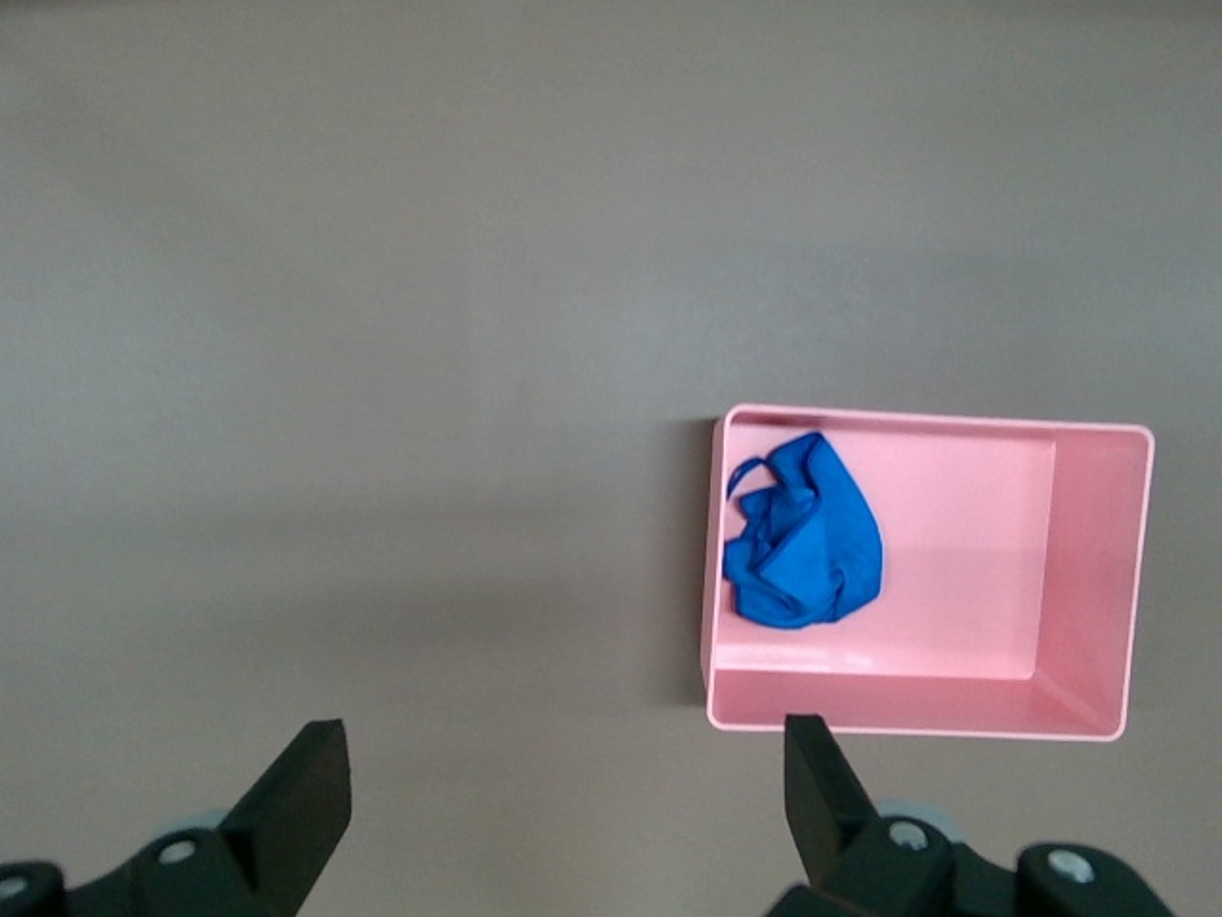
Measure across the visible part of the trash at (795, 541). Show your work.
Real size: about 14.7 cm
Edges: (763, 459), (828, 622)
Apparent size = sqrt((828 - 763)^2 + (622 - 459)^2) = 175 px
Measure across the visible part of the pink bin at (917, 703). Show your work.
Real size: about 26.2 cm
Edges: (916, 735), (934, 416)
Apparent size = sqrt((934 - 916)^2 + (735 - 416)^2) = 320 px
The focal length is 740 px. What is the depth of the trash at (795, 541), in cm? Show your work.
Distance = focal length * real size / apparent size = 740 * 14.7 / 175 = 62.2 cm
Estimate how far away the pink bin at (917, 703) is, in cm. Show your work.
Distance = focal length * real size / apparent size = 740 * 26.2 / 320 = 60.6 cm
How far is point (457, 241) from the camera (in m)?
0.612
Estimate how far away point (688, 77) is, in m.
0.606
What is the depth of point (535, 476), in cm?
63.0
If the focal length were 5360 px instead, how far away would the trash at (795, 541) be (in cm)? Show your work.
Distance = focal length * real size / apparent size = 5360 * 14.7 / 175 = 450.2 cm
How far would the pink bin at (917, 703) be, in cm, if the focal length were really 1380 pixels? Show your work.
Distance = focal length * real size / apparent size = 1380 * 26.2 / 320 = 113.0 cm
